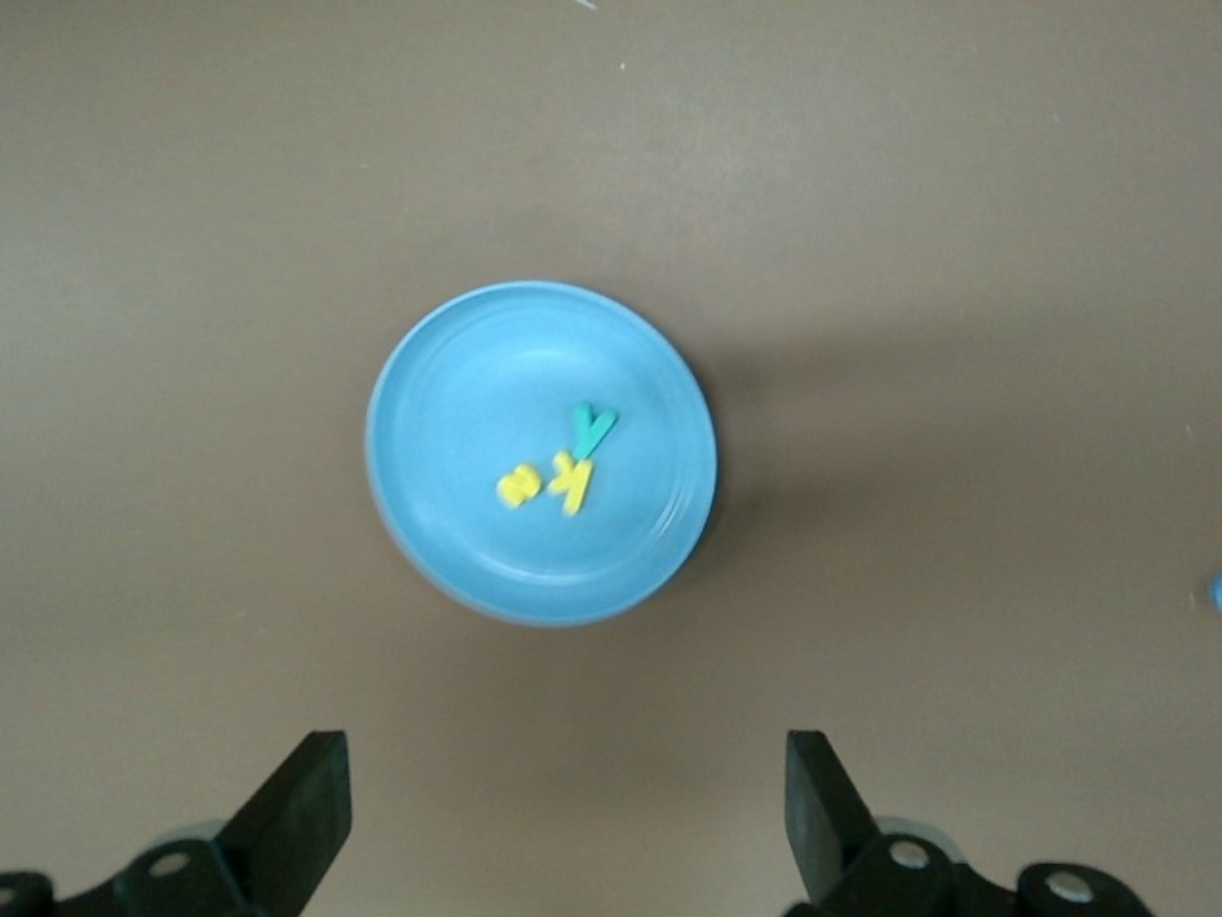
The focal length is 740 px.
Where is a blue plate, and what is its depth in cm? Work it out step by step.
Location: (482, 390)
Edge pixels: (415, 327), (668, 579)
Span in pixels = √((668 - 415)² + (579 - 327)²) = 357 px
Actual span ≈ 19.7 cm
Distance = focal length · actual span / span in pixels = 740 · 19.7 / 357 = 40.8 cm
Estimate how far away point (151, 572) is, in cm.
49.5
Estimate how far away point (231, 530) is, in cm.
47.8
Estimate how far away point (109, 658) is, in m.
0.52
